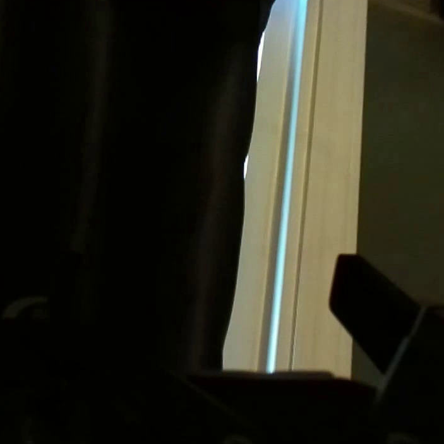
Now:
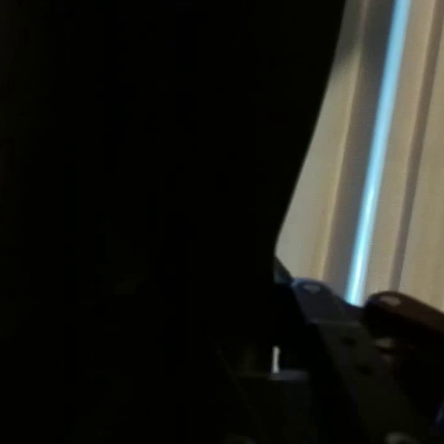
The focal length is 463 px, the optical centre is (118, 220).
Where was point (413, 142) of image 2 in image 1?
[295, 308]
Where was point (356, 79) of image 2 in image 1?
[264, 274]
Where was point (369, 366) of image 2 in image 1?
on the gripper
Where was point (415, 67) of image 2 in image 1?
[292, 269]
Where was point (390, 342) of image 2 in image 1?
on the gripper
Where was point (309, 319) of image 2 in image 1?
on the gripper
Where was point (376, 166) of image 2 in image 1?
[277, 320]
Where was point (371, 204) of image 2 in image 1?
[276, 341]
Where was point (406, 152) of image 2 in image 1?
[291, 313]
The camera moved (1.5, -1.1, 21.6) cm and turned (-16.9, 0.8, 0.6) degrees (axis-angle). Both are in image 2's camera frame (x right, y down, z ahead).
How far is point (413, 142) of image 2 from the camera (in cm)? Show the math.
In image 1: (295, 308)
Lens distortion: small
With the camera's turn undone = (295, 308) rotated by (16.9, -0.8, -0.6) degrees = (286, 168)
Parallax in x = 286 - 413 = -127 px
Pixels from centre = 286 - 118 = 168 px
Depth = (focal length · move right - pixels from centre · move ahead) / parallax = (463 · 1.5 - 168 · 21.6) / (-127) = (694.5 - 3628.8) / (-127) = -2934.3 / (-127) = 23.1 cm
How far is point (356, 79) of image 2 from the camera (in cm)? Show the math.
In image 1: (264, 274)
Lens distortion: small
With the camera's turn undone = (264, 274) rotated by (16.9, -0.8, -0.6) degrees = (258, 135)
Parallax in x = 258 - 356 = -98 px
Pixels from centre = 258 - 118 = 140 px
Depth = (focal length · move right - pixels from centre · move ahead) / parallax = (463 · 1.5 - 140 · 21.6) / (-98) = (694.5 - 3024) / (-98) = -2329.5 / (-98) = 23.8 cm
